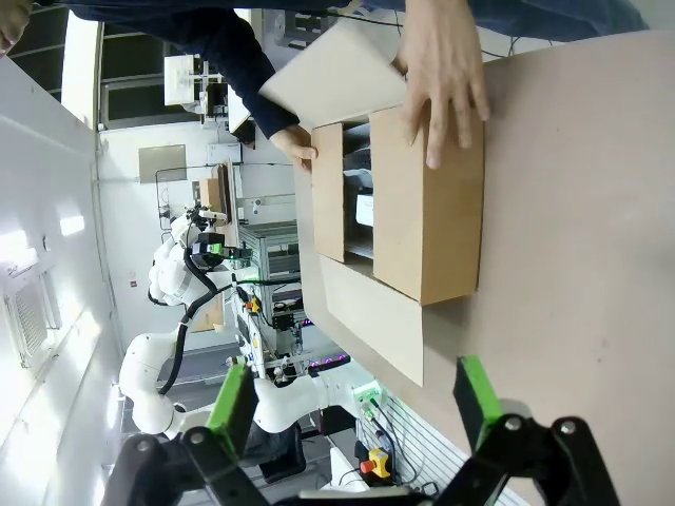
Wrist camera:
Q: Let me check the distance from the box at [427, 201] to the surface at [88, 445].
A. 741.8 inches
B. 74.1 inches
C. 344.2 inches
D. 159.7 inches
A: D
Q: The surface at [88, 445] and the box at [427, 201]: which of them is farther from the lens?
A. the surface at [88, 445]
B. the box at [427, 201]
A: A
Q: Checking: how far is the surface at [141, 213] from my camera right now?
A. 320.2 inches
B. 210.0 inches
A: B
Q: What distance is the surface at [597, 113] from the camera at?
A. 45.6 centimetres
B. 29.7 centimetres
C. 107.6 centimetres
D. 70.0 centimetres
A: B
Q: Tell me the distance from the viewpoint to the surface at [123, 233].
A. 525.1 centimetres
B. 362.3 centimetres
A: A
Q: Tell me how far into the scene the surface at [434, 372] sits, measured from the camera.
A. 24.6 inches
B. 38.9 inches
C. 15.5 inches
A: A
